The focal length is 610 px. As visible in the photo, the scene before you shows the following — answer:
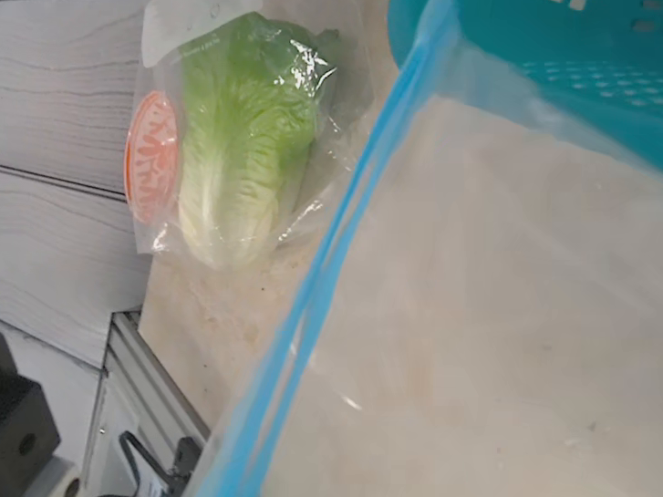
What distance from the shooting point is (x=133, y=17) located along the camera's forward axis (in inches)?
22.52

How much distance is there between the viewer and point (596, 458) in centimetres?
30.1

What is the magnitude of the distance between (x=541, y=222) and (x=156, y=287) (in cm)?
42.5

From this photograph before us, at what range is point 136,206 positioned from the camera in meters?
0.534

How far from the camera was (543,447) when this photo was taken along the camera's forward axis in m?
0.319

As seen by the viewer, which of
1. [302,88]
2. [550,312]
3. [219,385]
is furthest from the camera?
[219,385]

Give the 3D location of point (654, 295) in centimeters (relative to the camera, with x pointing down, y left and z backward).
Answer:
(1.8, -13.8, -28.2)

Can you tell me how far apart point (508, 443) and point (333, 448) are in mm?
137

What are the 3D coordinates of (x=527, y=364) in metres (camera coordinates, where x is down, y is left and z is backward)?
(0.054, -0.097, -0.325)

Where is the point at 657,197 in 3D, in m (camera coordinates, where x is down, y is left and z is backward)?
(-0.021, -0.140, -0.280)

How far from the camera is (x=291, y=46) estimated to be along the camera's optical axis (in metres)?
0.367

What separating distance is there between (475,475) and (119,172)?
0.457m

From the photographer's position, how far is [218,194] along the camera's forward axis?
0.411 meters

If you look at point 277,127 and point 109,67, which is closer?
point 277,127

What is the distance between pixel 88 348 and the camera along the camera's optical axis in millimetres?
704

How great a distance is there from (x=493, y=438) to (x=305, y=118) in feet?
0.668

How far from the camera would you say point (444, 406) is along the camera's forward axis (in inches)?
14.29

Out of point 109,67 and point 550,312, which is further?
point 109,67

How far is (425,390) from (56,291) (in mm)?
462

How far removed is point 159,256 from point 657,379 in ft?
1.538

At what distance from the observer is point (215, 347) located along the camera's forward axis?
1.773 ft

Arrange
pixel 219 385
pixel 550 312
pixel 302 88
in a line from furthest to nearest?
pixel 219 385 → pixel 302 88 → pixel 550 312
